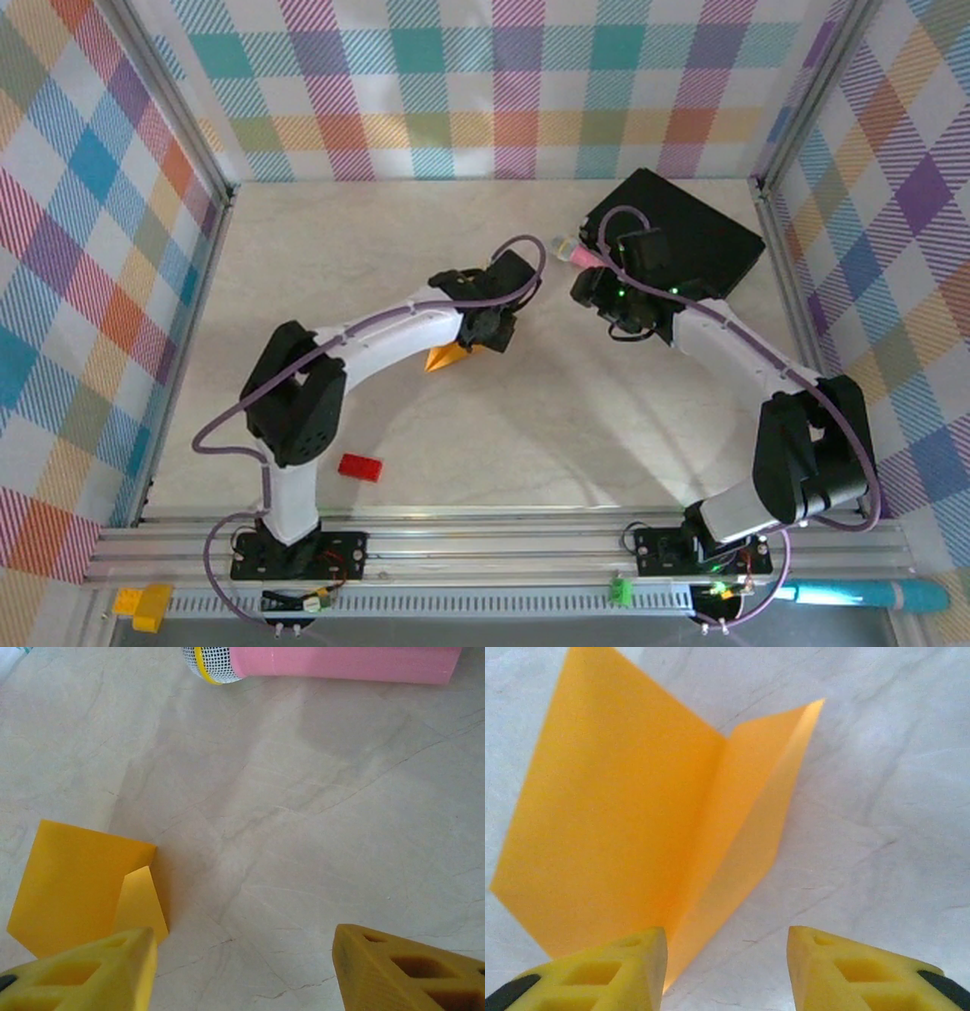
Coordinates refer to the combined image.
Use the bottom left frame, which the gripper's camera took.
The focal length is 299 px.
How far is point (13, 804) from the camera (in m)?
0.436
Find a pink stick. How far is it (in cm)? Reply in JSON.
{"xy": [341, 662], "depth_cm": 17.6}
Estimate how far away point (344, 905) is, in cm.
19.7
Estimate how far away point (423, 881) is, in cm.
17.4
